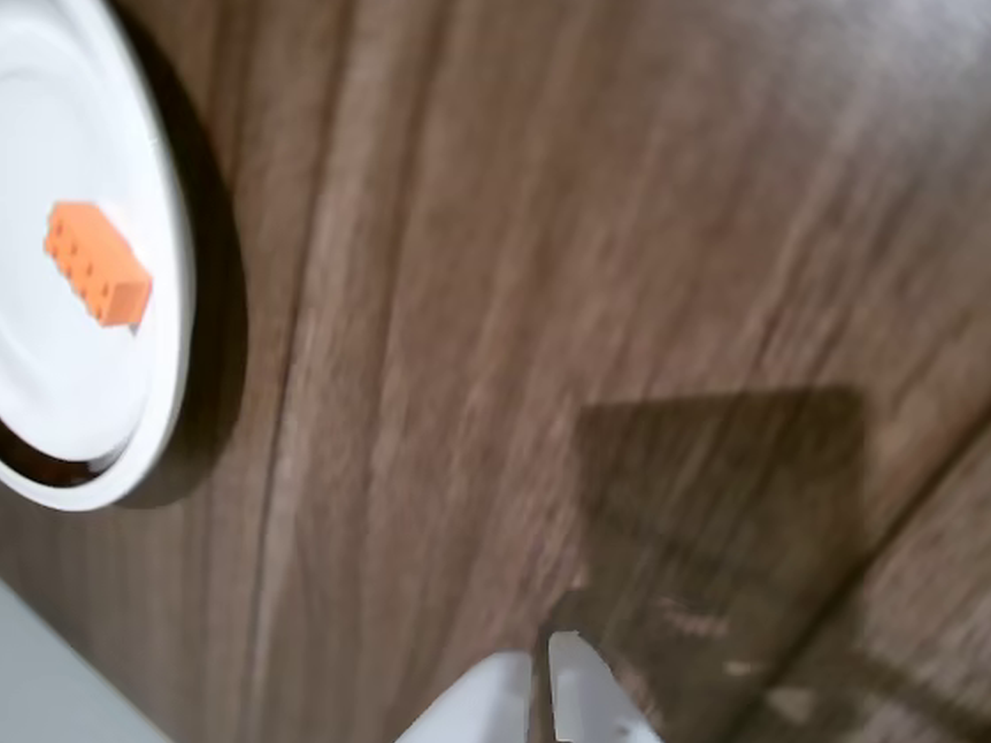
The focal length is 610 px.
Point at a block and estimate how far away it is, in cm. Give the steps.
Position in the image: (92, 255)
Edge pixels: (70, 283), (127, 243)
Size in pixels = √((127 − 70)² + (283 − 243)²) = 70 px
Physical size ≈ 2.1 cm
Depth = focal length × physical size ÷ size in pixels = 610 × 2.1 ÷ 70 = 18.3 cm
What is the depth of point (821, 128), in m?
0.099
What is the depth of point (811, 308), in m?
0.106
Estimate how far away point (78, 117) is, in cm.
18.6
